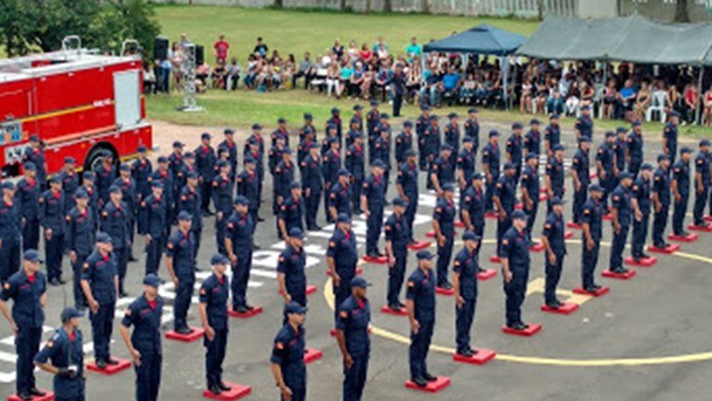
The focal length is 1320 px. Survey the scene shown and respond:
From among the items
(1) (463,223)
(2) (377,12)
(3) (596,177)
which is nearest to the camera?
(1) (463,223)

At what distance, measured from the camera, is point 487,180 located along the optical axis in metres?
26.6

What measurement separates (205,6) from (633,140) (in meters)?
47.7

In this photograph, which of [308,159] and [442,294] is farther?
[308,159]

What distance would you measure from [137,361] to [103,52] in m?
25.1

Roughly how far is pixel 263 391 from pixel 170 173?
863 cm

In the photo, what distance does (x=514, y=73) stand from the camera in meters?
41.0

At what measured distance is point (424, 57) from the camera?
4217 centimetres

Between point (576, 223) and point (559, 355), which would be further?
point (576, 223)

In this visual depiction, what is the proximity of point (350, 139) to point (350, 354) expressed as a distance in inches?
524

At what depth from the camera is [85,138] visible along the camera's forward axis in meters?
29.1

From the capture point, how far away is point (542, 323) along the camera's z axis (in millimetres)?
20128

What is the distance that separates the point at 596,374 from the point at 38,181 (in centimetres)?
1184

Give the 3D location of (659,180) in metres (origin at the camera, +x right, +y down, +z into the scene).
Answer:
(5.64, -0.38, 24.42)

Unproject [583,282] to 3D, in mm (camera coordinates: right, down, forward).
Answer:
(3744, 1346, 21664)

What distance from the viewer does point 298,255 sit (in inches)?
747

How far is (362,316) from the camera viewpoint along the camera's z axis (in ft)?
51.4

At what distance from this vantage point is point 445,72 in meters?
41.9

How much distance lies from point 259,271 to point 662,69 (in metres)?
20.5

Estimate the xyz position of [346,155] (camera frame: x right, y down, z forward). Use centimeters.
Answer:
(-20, -94, 2744)

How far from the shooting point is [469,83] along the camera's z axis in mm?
41302

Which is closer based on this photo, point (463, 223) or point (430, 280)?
point (430, 280)

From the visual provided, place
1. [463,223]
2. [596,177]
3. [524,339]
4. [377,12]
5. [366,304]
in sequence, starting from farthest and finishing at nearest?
1. [377,12]
2. [596,177]
3. [463,223]
4. [524,339]
5. [366,304]
